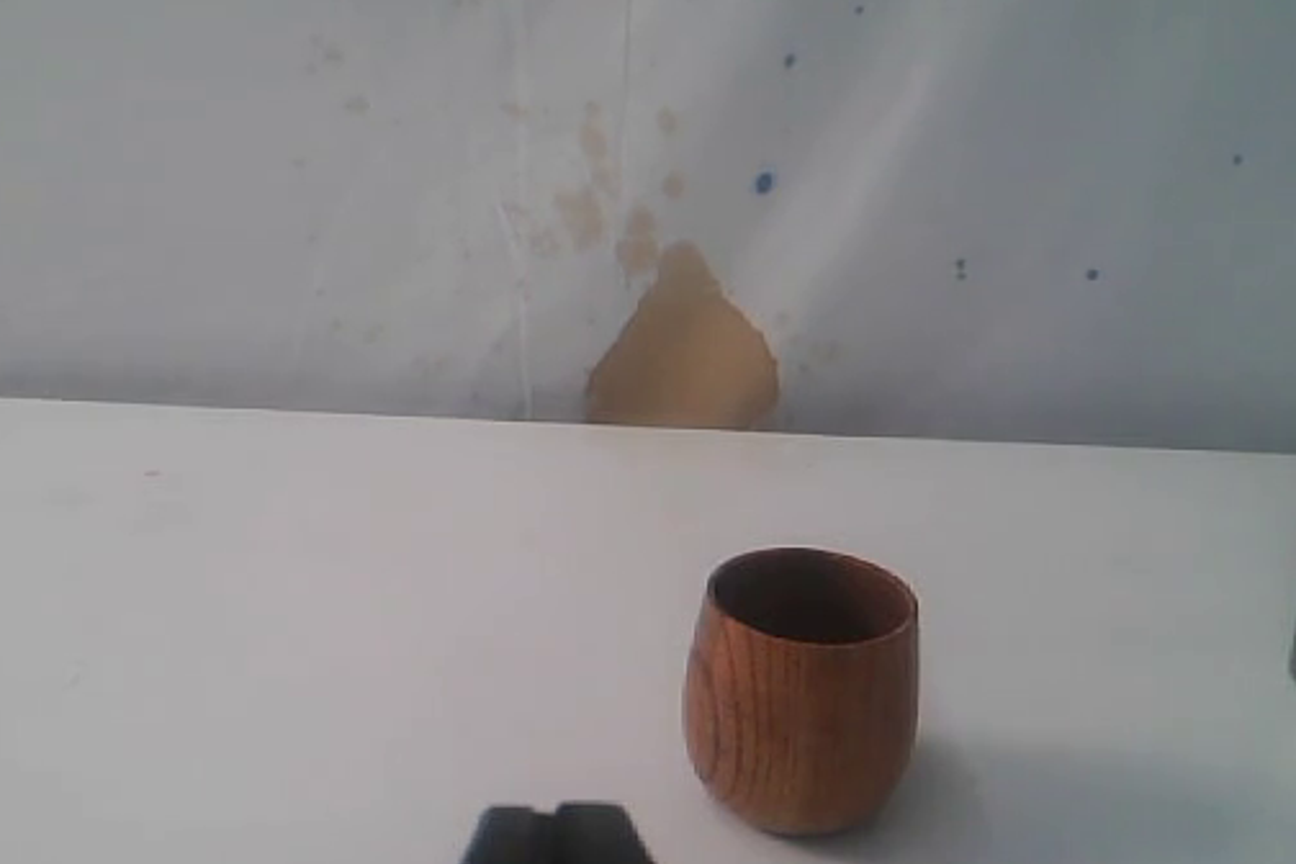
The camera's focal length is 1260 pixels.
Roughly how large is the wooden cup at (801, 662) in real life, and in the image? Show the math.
Physical size ≈ 9.7 cm
Opposite edges: (801, 549), (801, 834)
Apparent size = 834 − 549 = 285 px
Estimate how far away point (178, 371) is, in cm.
77.8
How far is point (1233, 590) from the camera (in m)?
0.574
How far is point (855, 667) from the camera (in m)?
0.380
